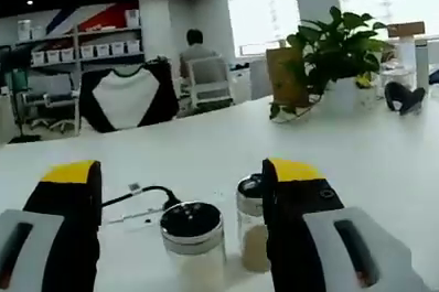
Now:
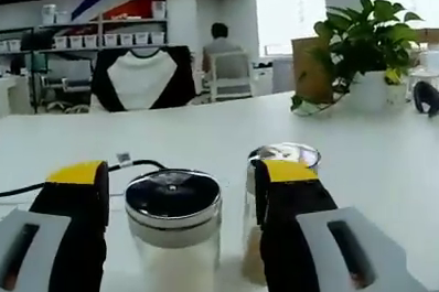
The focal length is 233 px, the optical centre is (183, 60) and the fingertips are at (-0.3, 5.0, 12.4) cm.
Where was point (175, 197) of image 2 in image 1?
[196, 224]
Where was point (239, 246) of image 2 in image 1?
[237, 245]
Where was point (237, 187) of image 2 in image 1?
[230, 197]
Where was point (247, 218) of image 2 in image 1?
[241, 223]
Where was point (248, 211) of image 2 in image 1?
[241, 218]
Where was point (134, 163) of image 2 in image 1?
[143, 190]
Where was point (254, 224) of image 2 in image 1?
[258, 223]
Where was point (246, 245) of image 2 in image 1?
[243, 243]
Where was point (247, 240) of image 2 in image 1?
[243, 240]
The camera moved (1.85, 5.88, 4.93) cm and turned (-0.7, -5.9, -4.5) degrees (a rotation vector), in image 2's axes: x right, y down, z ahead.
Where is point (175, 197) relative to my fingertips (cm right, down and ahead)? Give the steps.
Match in image 1: (196, 224)
Lens distortion: noticeable, but triangulation still works here
Without the rotation = (196, 224) rotated by (0.7, 5.9, 4.5) degrees = (207, 223)
Parallax in x = 207 − 175 = 32 px
Pixels from centre = 207 − 183 = 24 px
Depth = (focal length × move right − pixels from centre × move ahead) / parallax = (233 × 1.85 − 24 × 4.93) / 32 = (431.05 − 118.32) / 32 = 312.73 / 32 = 9.8 cm
Right of the camera ≈ -0.4 cm
Down from the camera ≈ 6.6 cm
Offset = (right, down, depth) − fingertips = (-0.4, 6.6, 9.8) − (-0.3, 5.0, 12.4) = (-0.1, 1.6, -2.6) cm
Between the fingers? maybe
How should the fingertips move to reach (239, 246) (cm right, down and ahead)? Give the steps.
Match in image 1: (237, 245)
Lens distortion: too large to triangulate
Estimated depth ≈ 17.4 cm
Right of the camera ≈ 5.7 cm
Down from the camera ≈ 18.8 cm
Offset = (right, down, depth) − fingertips = (5.7, 18.8, 17.4) − (-0.3, 5.0, 12.4) = (6.0, 13.8, 5.0) cm
Between the fingers? no
